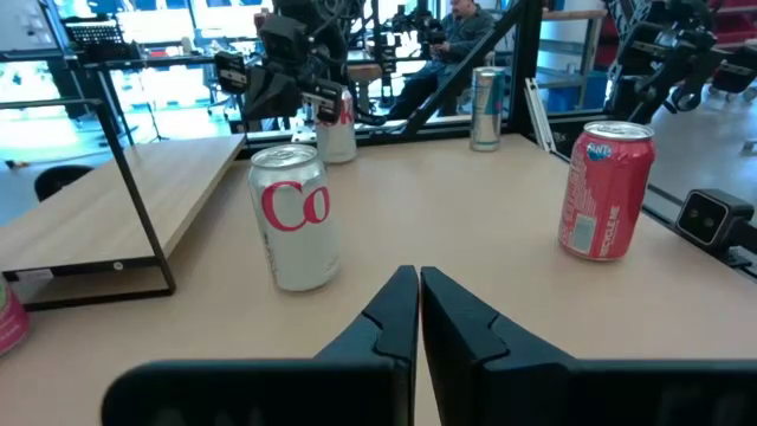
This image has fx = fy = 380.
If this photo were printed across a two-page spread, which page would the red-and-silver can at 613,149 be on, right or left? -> right
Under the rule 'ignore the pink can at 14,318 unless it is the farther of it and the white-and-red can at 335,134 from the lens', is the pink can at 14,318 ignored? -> yes
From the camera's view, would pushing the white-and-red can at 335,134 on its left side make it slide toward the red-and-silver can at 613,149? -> yes
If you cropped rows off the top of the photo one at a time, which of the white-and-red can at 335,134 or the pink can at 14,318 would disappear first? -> the white-and-red can
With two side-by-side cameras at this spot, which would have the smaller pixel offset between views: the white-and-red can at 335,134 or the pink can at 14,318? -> the white-and-red can
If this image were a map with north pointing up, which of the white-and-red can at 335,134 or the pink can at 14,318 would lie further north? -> the white-and-red can
